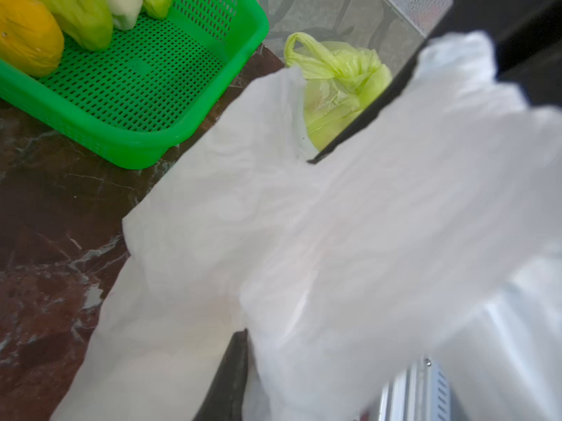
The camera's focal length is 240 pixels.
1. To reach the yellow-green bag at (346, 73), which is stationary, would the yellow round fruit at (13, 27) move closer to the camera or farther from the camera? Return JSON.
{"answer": "farther"}
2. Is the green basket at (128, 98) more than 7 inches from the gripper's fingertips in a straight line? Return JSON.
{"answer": true}
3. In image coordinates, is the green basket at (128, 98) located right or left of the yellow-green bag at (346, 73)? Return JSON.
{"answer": "left"}
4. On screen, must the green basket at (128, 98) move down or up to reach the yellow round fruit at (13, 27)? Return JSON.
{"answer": "up"}
